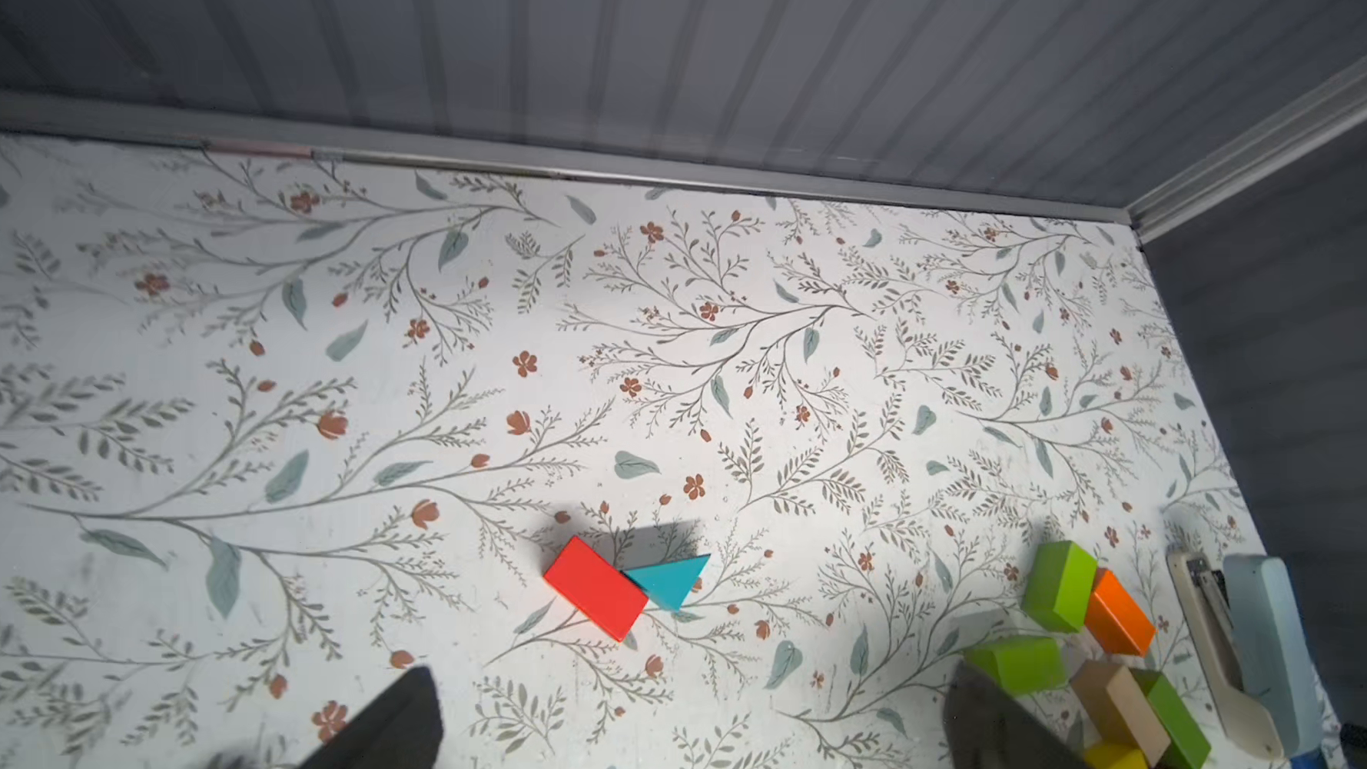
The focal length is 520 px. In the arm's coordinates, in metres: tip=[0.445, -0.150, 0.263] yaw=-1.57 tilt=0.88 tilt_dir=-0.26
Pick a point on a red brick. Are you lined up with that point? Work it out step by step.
Red brick: at (595, 589)
Spot straight below the gripper: (566, 637)
Error right in the picture ≈ 0.012 m
Error up in the picture ≈ 0.025 m
Picture right, in the arm's axes = (cos(yaw), sin(yaw)) = (cos(-1.57), sin(-1.57)) = (0.001, -1.000)
Picture up, in the arm's axes = (-sin(yaw), cos(yaw)) = (1.000, 0.001)
Move = error right × picture right + error up × picture up = 0.012 × (0.001, -1.000) + 0.025 × (1.000, 0.001) = (0.025, -0.012) m
New position = tip + move = (0.445, -0.150) + (0.025, -0.012) = (0.470, -0.162) m
Distance to move = √(0.025² + (-0.012)²) = 0.028 m
Lined up (within 0.02 m)? 0.028 ≥ 0.02, so no
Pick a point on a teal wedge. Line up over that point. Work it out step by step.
Teal wedge: at (670, 580)
Spot straight below the gripper: (566, 637)
Error right in the picture ≈ 0.057 m
Error up in the picture ≈ 0.030 m
Picture right, in the arm's axes = (cos(yaw), sin(yaw)) = (cos(-1.57), sin(-1.57)) = (0.001, -1.000)
Picture up, in the arm's axes = (-sin(yaw), cos(yaw)) = (1.000, 0.001)
Move = error right × picture right + error up × picture up = 0.057 × (0.001, -1.000) + 0.030 × (1.000, 0.001) = (0.030, -0.057) m
New position = tip + move = (0.445, -0.150) + (0.030, -0.057) = (0.475, -0.207) m
Distance to move = √(0.030² + (-0.057)²) = 0.064 m
Lined up before the move (within 0.02 m)? 0.064 ≥ 0.02, so no
